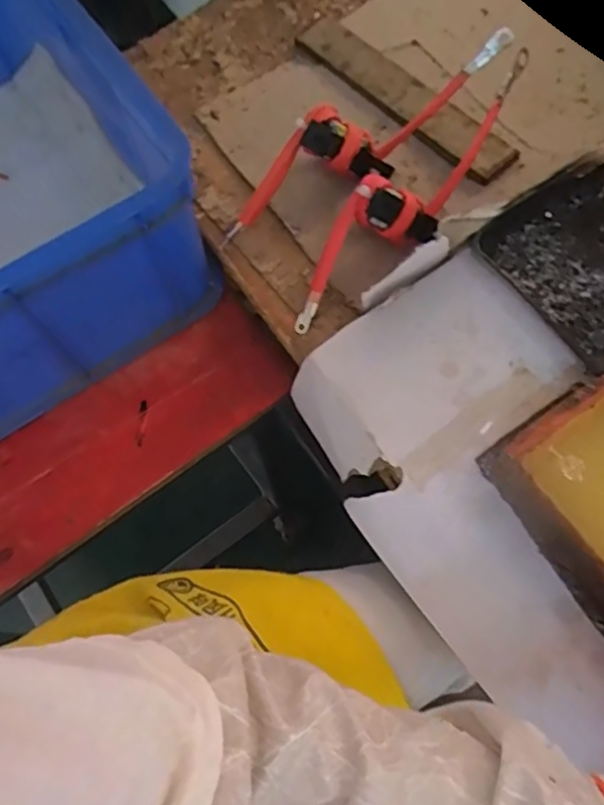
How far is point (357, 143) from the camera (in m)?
0.61
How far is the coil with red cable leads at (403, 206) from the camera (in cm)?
61.4
